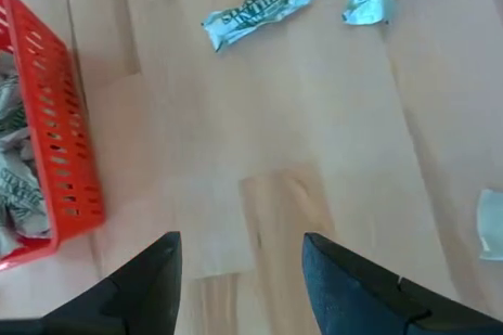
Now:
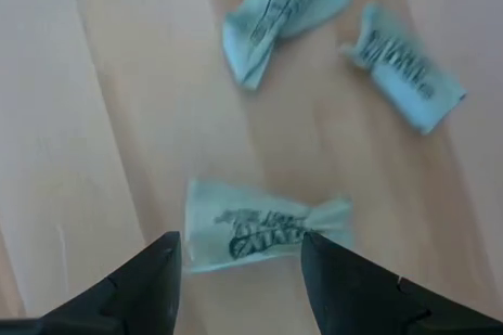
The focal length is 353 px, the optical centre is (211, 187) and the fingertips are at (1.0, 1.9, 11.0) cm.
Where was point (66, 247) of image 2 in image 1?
[376, 233]
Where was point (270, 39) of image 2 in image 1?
out of view
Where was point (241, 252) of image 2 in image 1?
out of view
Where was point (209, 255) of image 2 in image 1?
[502, 248]
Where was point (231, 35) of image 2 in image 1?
out of view
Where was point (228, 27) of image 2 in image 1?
out of view
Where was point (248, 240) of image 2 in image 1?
out of view
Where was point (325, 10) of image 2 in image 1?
out of view
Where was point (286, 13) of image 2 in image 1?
out of view
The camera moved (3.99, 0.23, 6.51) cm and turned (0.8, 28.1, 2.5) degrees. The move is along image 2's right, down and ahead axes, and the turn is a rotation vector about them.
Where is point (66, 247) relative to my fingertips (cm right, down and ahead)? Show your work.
Same point in image 1: (376, 233)
Lens distortion: small
With the camera's turn undone = (376, 233) rotated by (-0.8, -28.1, -2.5) degrees = (194, 231)
Shift in x = 194 - 66 = 128 px
Pixels from centre = 194 - 211 = -17 px
Depth = (focal length * move right - pixels from centre * move ahead) / shift = (353 * 3.99 - (-17) * 6.51) / 128 = (1408.47 - (-110.67)) / 128 = 1519.14 / 128 = 11.9 cm
Right of the camera = (x - centre x) * depth / focal length = (66 - 211) * 11.9 / 353 = -4.9 cm
Down from the camera = (y - centre y) * depth / focal length = (247 - 187) * 11.9 / 353 = 2.0 cm
Offset = (right, down, depth) - fingertips = (-4.9, 2.0, 11.9) - (1.0, 1.9, 11.0) = (-5.9, 0.1, 0.9) cm
Between the fingers? no
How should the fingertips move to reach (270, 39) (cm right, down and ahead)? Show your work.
Same point in image 1: out of view, so can't triangulate
Depth by eye: about 11.6 cm
Right of the camera = (x - centre x) * depth / focal length = (270 - 211) * 11.6 / 353 = 1.9 cm
Down from the camera = (y - centre y) * depth / focal length = (39 - 187) * 11.6 / 353 = -4.9 cm
Offset = (right, down, depth) - fingertips = (1.9, -4.9, 11.6) - (1.0, 1.9, 11.0) = (0.9, -6.8, 0.6) cm
Between the fingers? no
